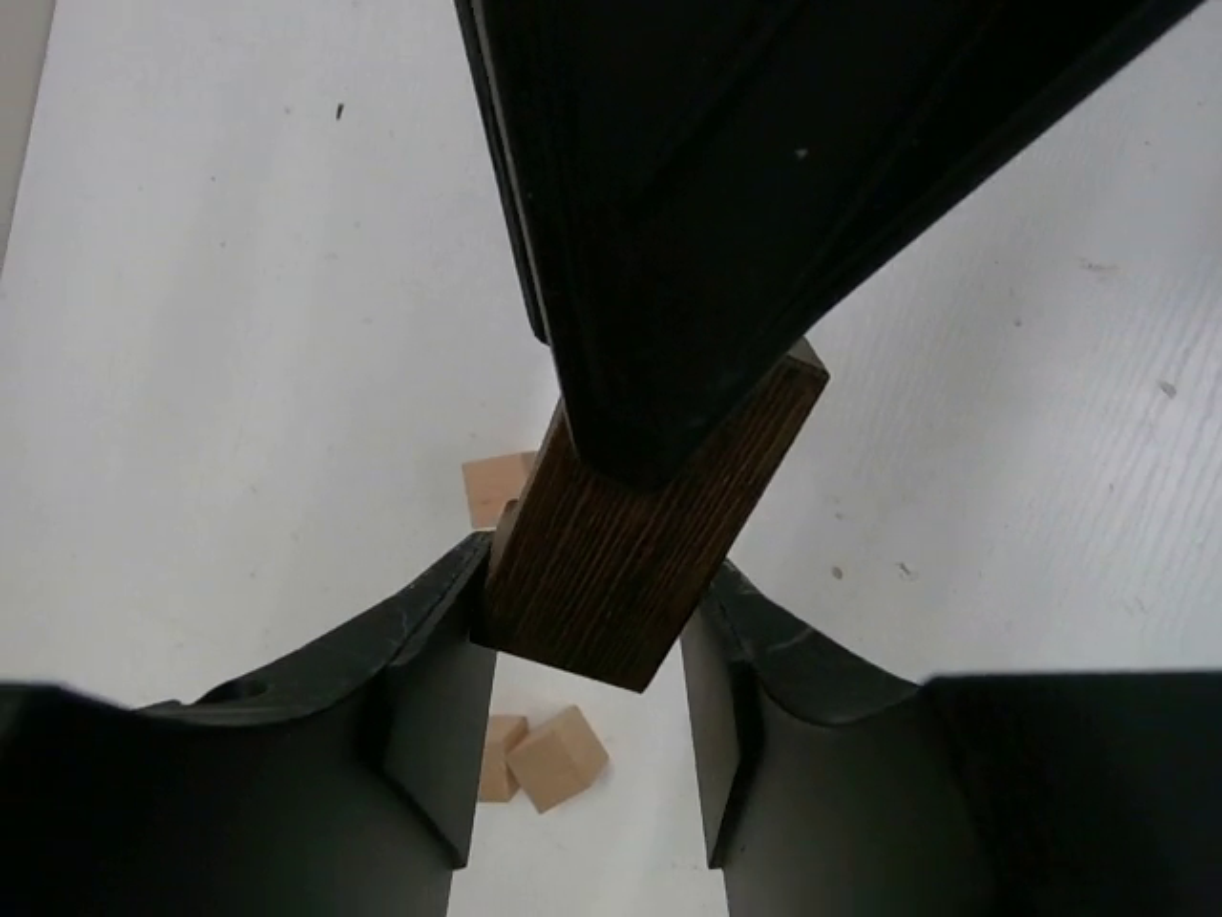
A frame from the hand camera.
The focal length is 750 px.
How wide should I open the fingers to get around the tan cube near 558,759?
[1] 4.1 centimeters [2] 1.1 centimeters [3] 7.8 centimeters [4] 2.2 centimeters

1

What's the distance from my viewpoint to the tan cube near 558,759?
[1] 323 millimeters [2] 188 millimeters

1

